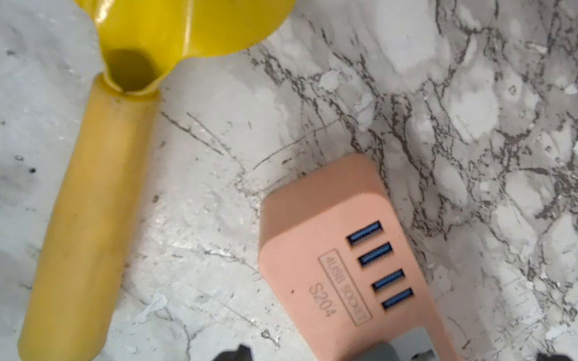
### Guess how far pixel x=113, y=86 is from the lens. [millimeters] Just the number.
126

### How long would a straight line from pixel x=478, y=77 to pixel x=123, y=117 be? [millimeters] Just the number.
124

### Estimate the camera's range to pixel x=7, y=67. [millimeters] Just the number.
153

### In three-dimensional space, how far apart are pixel x=424, y=305 and pixel x=113, y=86? [millimeters] Just the number.
125

### What's the range from the camera to pixel x=123, y=117? [millimeters] Just the number.
128

### Estimate, in the real 3D scene, the distance from pixel x=40, y=329 to pixel x=26, y=188. [millimeters] Just the number.
44

